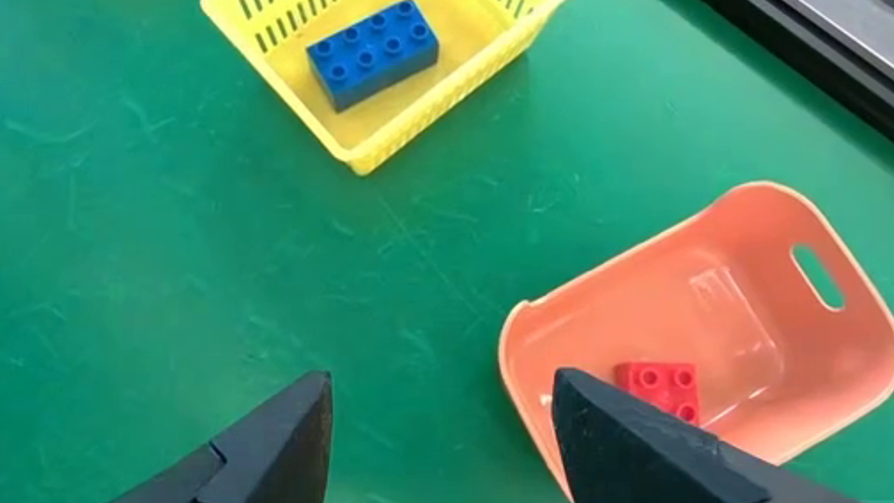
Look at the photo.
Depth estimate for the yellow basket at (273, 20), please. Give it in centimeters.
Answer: Around 30.2 centimeters.
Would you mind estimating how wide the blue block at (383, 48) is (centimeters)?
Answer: Around 3.5 centimeters.
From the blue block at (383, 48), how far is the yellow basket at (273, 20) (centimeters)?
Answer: Around 6.0 centimeters.
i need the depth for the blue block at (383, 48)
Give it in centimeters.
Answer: Around 29.8 centimeters.
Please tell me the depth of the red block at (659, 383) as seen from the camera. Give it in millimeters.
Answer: Around 270 millimeters.
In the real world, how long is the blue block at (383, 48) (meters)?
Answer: Around 0.064 meters.
